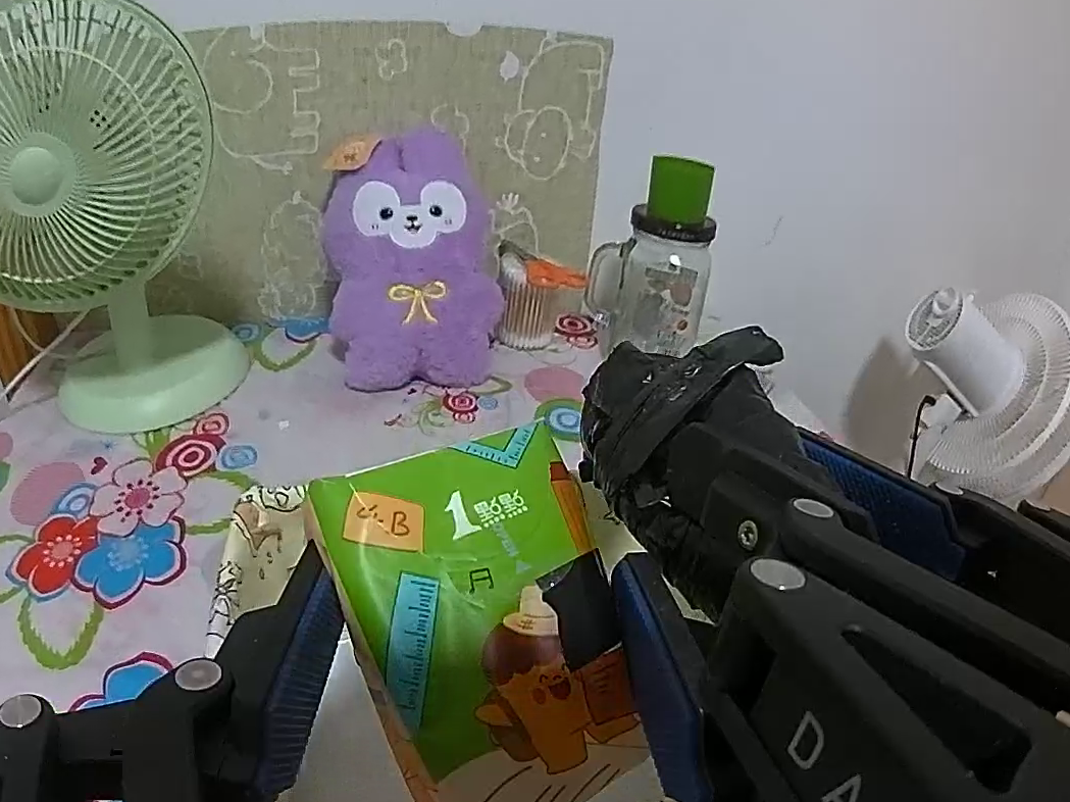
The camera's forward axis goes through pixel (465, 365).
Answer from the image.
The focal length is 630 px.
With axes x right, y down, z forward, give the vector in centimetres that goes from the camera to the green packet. [-0.2, 2.7, 10.3]
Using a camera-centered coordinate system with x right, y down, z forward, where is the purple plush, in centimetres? [-5.1, -13.3, 47.4]
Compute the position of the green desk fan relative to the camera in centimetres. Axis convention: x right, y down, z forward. [-23.4, -15.1, 27.2]
